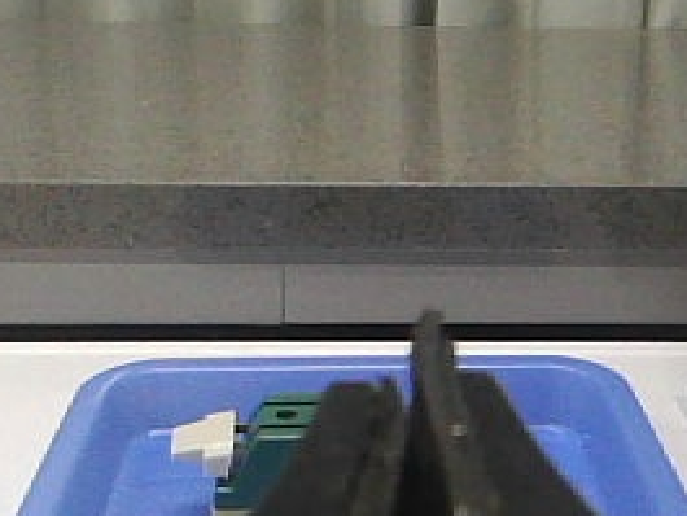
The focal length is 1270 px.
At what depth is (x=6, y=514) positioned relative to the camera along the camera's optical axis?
567mm

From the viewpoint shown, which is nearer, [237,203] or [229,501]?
[229,501]

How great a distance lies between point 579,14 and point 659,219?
0.589 meters

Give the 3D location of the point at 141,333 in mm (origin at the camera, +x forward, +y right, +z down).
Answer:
(755, -118, 43)

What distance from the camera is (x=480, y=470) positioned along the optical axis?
0.099m

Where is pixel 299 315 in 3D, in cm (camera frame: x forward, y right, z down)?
(75.1, -2.6, 3.3)

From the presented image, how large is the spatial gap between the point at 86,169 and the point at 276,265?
0.123 meters

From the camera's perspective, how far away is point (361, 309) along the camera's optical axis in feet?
2.456

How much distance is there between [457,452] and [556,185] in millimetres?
626

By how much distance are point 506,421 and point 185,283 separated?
64.3cm

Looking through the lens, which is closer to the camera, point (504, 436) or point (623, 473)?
point (504, 436)

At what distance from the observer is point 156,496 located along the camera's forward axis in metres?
0.572

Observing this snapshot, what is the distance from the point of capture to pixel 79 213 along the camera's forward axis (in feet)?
2.374

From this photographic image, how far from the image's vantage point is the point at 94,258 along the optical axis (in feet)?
2.414

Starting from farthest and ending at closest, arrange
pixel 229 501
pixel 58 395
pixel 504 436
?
pixel 58 395, pixel 229 501, pixel 504 436

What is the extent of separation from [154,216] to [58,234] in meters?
0.055

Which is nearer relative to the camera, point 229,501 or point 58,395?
point 229,501

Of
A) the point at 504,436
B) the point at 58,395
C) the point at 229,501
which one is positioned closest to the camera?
the point at 504,436

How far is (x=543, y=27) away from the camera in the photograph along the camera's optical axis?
1261 millimetres

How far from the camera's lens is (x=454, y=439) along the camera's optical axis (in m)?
0.105

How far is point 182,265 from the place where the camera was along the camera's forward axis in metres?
0.738

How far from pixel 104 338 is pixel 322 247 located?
13.9 centimetres

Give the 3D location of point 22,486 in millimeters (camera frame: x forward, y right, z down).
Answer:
(591, -144, 102)
